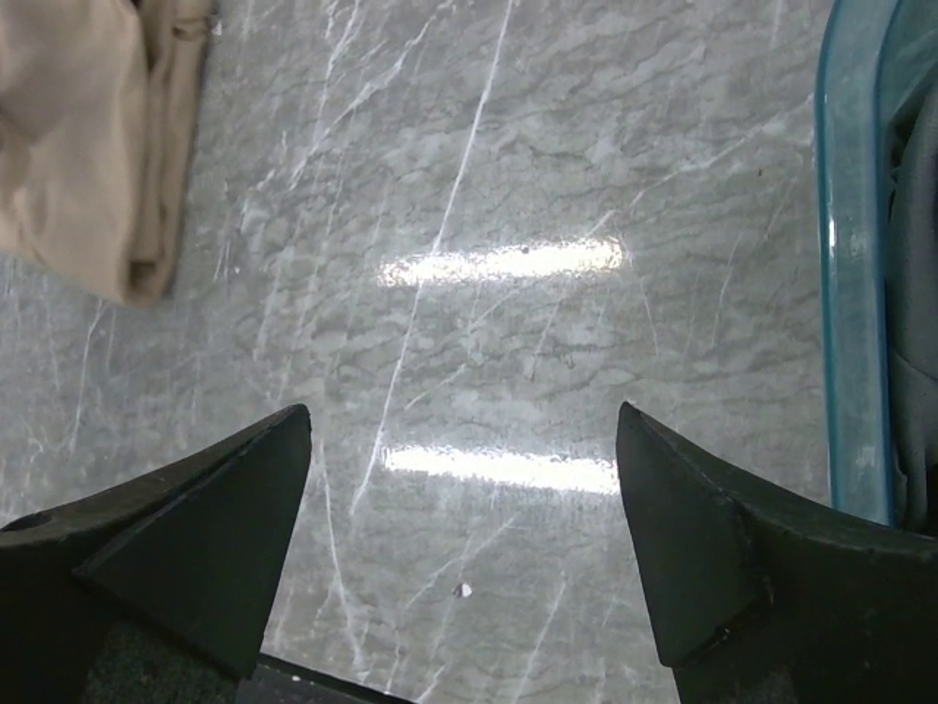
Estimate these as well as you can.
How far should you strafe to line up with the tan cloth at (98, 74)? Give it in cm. Maybe 26.5 cm left.
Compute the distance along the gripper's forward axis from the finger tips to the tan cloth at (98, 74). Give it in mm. 320 mm from the fingertips.
